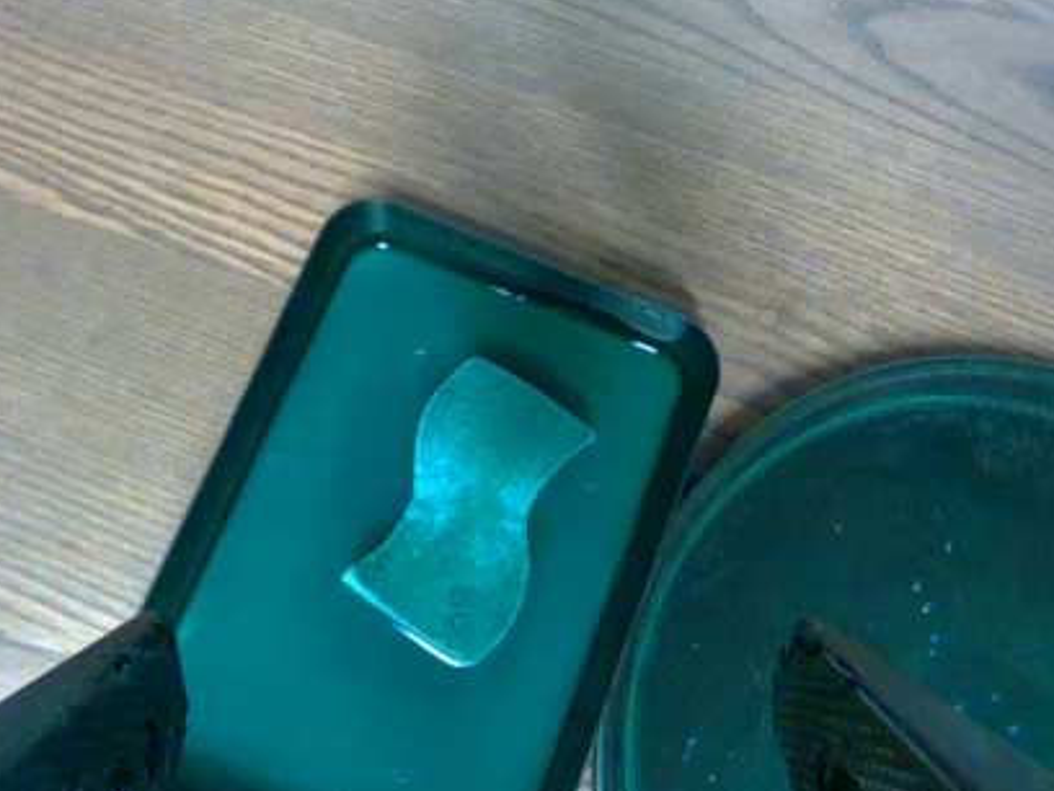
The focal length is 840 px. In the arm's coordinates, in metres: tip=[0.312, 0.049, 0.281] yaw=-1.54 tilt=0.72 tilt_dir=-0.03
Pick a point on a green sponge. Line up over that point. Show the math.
Green sponge: pixel (443, 575)
Going straight down, the gripper lands at: (441, 611)
Gap right in the image ≈ 0.000 m
Gap up in the image ≈ 0.015 m
Image right, in the arm's axes = (cos(yaw), sin(yaw)) = (cos(-1.54), sin(-1.54)) = (0.031, -1.000)
Image up, in the arm's axes = (-sin(yaw), cos(yaw)) = (1.000, 0.031)
Move = gap right × image right + gap up × image up = 0.000 × (0.031, -1.000) + 0.015 × (1.000, 0.031) = (0.015, 0.000) m
Goal = tip + move = (0.312, 0.049) + (0.015, 0.000) = (0.327, 0.049) m
Distance to move = √(0.015² + 0.000²) = 0.015 m
Lined up already (within 0.02 m)? 0.015 < 0.02, so yes
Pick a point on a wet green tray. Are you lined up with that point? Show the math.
Wet green tray: pixel (352, 735)
Going straight down, the gripper lands at: (441, 611)
Gap right in the image ≈ -0.038 m
Gap up in the image ≈ -0.052 m
Image right, in the arm's axes = (cos(yaw), sin(yaw)) = (cos(-1.54), sin(-1.54)) = (0.031, -1.000)
Image up, in the arm's axes = (-sin(yaw), cos(yaw)) = (1.000, 0.031)
Move = gap right × image right + gap up × image up = -0.038 × (0.031, -1.000) + (-0.052) × (1.000, 0.031) = (-0.053, 0.036) m
Goal = tip + move = (0.312, 0.049) + (-0.053, 0.036) = (0.259, 0.085) m
Distance to move = √((-0.053)² + 0.036²) = 0.064 m
Lined up (within 0.02 m)? 0.064 ≥ 0.02, so no
